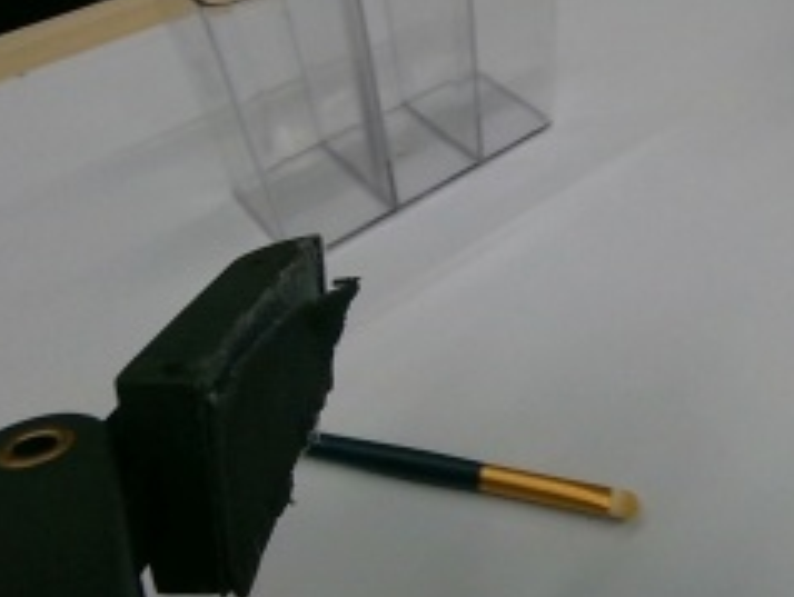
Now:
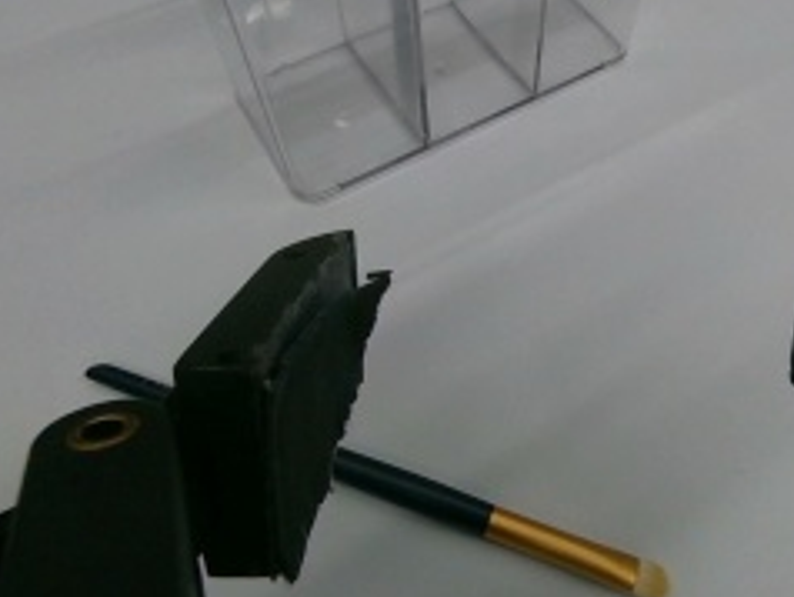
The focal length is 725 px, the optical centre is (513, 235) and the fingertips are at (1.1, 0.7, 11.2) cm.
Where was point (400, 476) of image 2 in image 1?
[396, 450]
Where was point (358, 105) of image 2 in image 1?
[337, 185]
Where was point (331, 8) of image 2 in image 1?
[309, 110]
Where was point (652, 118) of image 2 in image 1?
[579, 168]
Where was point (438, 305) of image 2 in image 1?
[418, 324]
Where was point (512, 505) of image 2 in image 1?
[499, 461]
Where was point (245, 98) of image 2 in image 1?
[243, 190]
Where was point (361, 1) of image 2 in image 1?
[333, 101]
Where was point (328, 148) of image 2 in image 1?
[313, 220]
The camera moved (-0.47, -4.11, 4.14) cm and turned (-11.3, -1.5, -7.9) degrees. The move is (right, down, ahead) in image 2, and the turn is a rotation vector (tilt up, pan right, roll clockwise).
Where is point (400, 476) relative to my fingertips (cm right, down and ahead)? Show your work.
Match in image 1: (396, 450)
Lens distortion: small
With the camera's turn undone = (396, 450) rotated by (11.3, 1.5, 7.9) degrees = (401, 285)
Parallax in y = 285 − 476 = -191 px
Pixels from centre = 285 − 235 = 50 px
Depth = (focal length × move down − pixels from centre × move ahead) / parallax = (725 × (-4.11) − 50 × 4.14) / (-191) = (-2979.75 − 207) / (-191) = -3186.75 / (-191) = 16.7 cm
Right of the camera = (x − centre x) × depth / focal length = (400 − 513) × 16.7 / 725 = -2.6 cm
Down from the camera = (y − centre y) × depth / focal length = (476 − 235) × 16.7 / 725 = 5.6 cm
Offset = (right, down, depth) − fingertips = (-2.6, 5.6, 16.7) − (1.1, 0.7, 11.2) = (-3.7, 4.9, 5.5) cm
Between the fingers? no
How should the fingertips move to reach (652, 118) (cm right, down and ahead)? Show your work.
Match in image 1: (579, 168)
Lens distortion: small
With the camera's turn undone = (579, 168) rotated by (11.3, 1.5, 7.9) degrees = (620, 31)
Parallax in y = 31 − 118 = -87 px
Pixels from centre = 31 − 235 = -204 px
Depth = (focal length × move down − pixels from centre × move ahead) / parallax = (725 × (-4.11) − (-204) × 4.14) / (-87) = (-2979.75 − (-844.56)) / (-87) = -2135.19 / (-87) = 24.5 cm
Right of the camera = (x − centre x) × depth / focal length = (652 − 513) × 24.5 / 725 = 4.7 cm
Down from the camera = (y − centre y) × depth / focal length = (118 − 235) × 24.5 / 725 = -4.0 cm
Offset = (right, down, depth) − fingertips = (4.7, -4.0, 24.5) − (1.1, 0.7, 11.2) = (3.6, -4.7, 13.3) cm
Between the fingers? no
